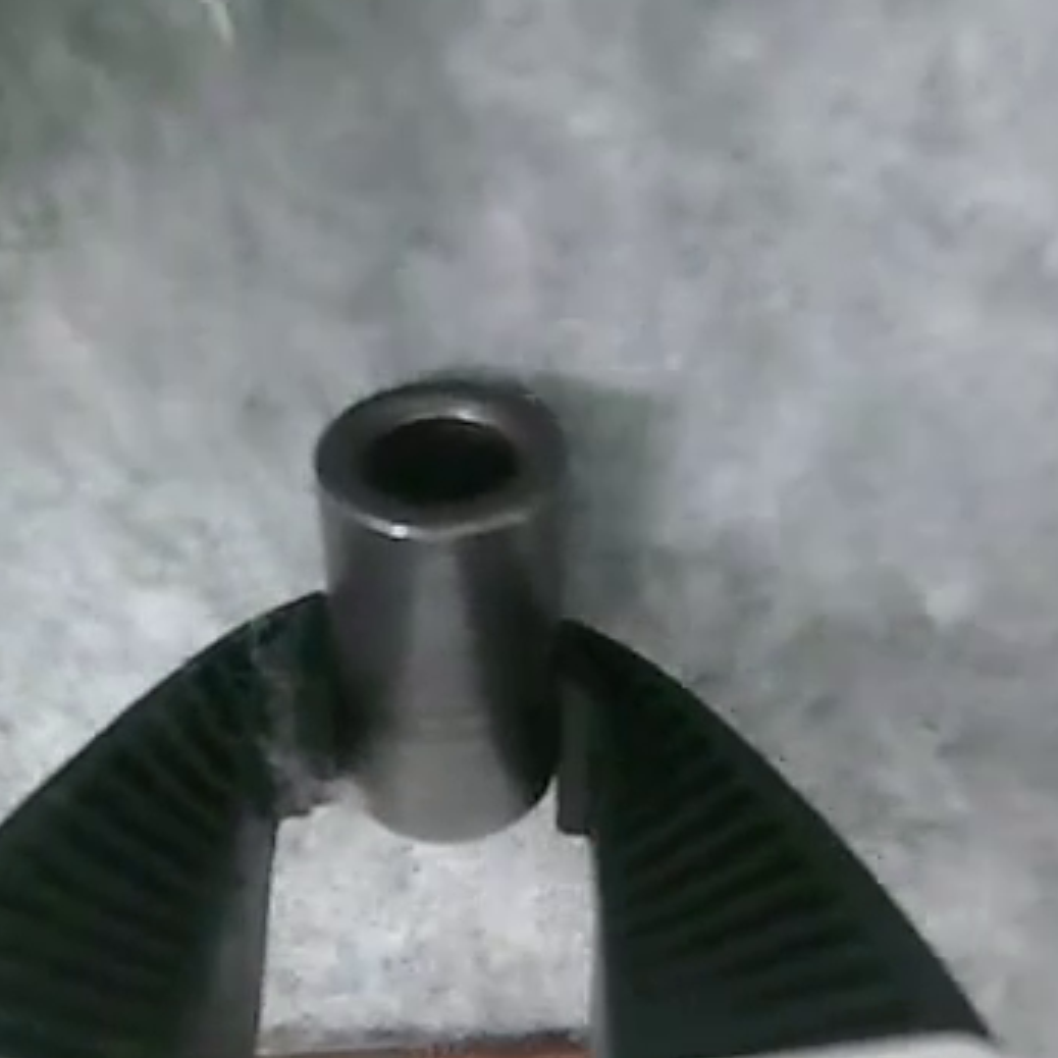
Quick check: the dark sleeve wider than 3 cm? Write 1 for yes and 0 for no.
0

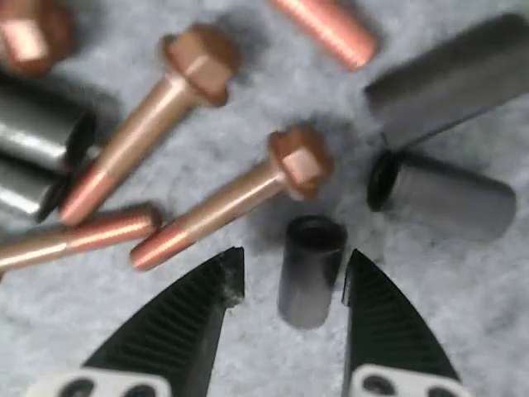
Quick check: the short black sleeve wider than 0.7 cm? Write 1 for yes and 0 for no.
1

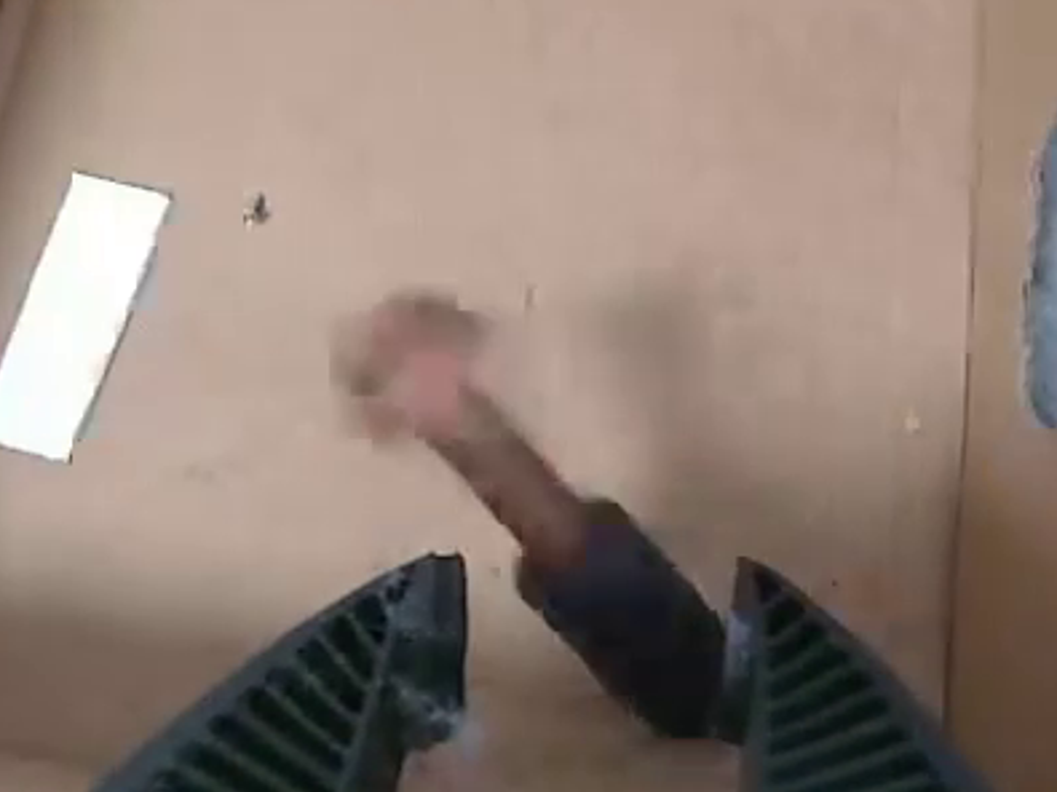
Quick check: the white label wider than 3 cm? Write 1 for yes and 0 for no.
0

